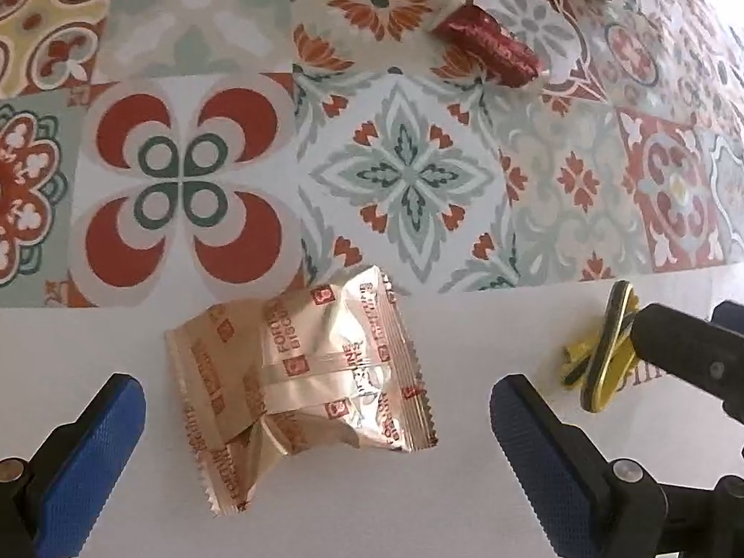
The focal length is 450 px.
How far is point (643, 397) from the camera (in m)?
0.172
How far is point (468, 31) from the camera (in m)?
0.185
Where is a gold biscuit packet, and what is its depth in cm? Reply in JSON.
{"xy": [292, 372], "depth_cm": 12.4}
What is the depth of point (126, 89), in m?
0.173
